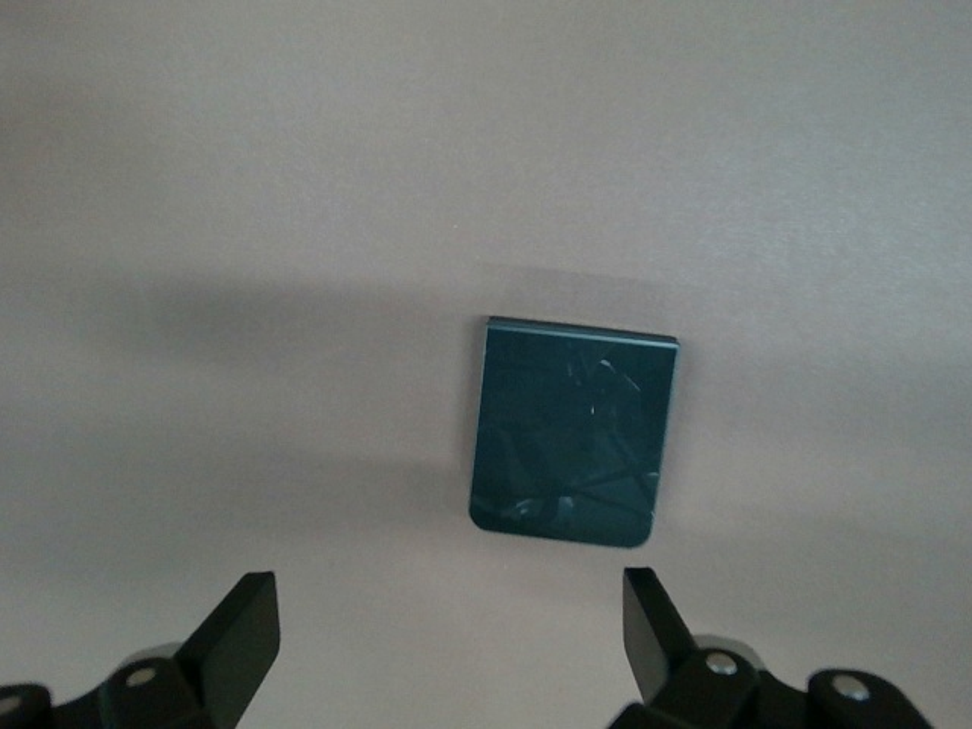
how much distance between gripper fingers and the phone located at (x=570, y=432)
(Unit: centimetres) 7.7
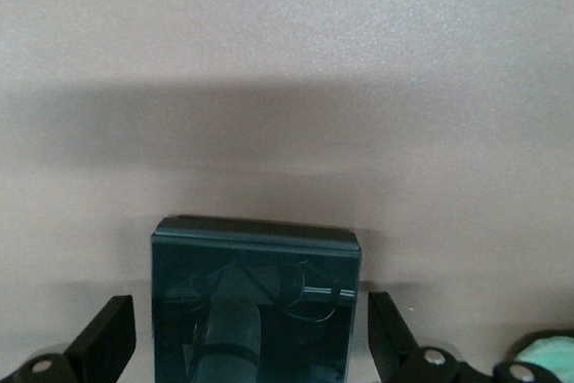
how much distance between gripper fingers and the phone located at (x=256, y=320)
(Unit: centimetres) 2.7
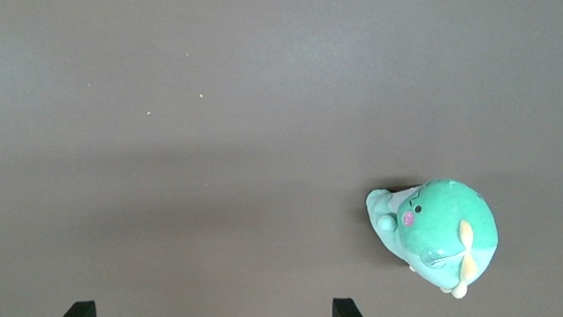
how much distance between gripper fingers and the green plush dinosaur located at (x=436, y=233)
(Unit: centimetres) 34.5
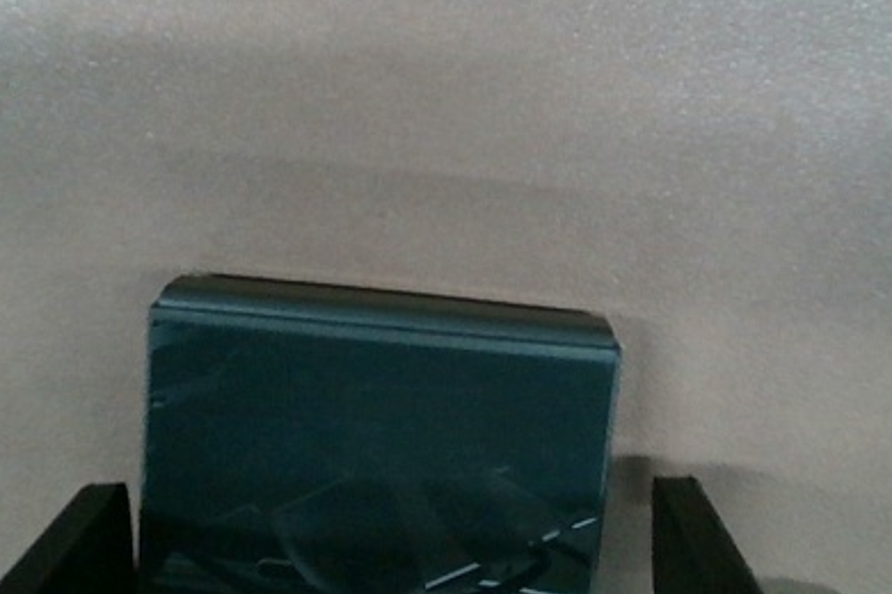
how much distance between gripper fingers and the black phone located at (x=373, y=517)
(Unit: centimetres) 3.2
